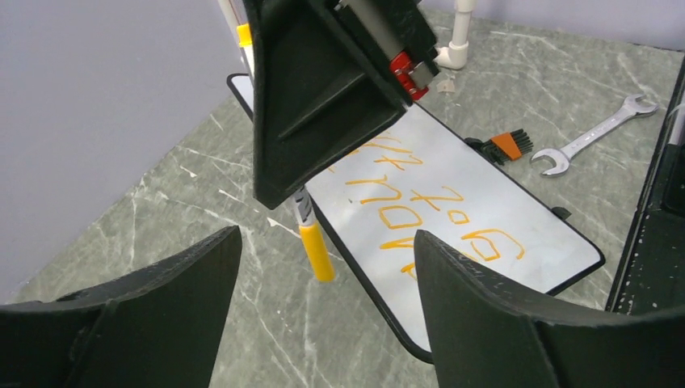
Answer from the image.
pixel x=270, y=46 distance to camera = 132 millimetres
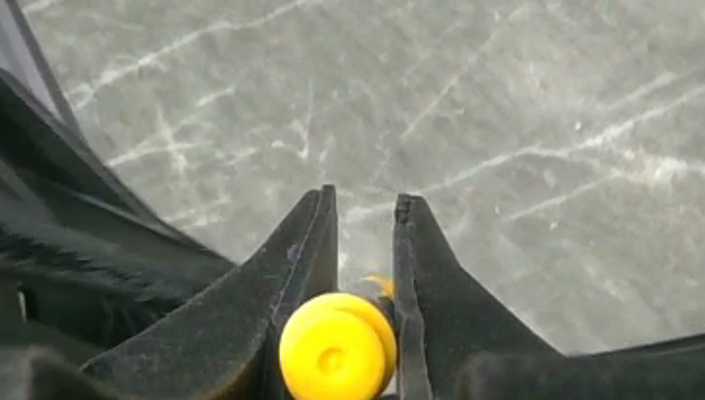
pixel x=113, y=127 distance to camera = 540 millimetres
